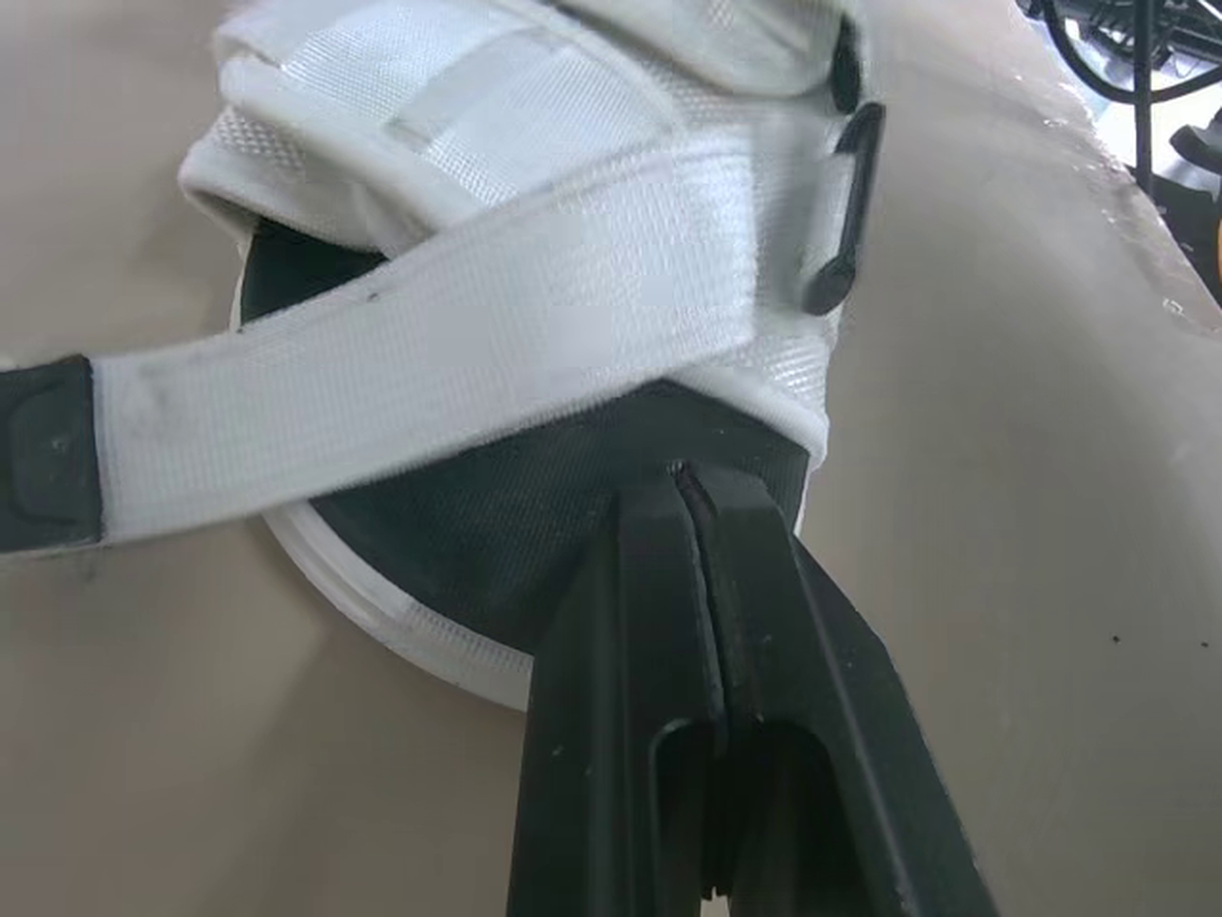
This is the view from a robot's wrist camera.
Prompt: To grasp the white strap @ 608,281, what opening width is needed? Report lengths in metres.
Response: 0.024m

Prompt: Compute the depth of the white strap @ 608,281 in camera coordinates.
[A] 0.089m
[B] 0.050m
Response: [A] 0.089m

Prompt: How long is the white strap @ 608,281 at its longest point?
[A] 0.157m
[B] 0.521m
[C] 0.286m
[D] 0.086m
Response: [D] 0.086m

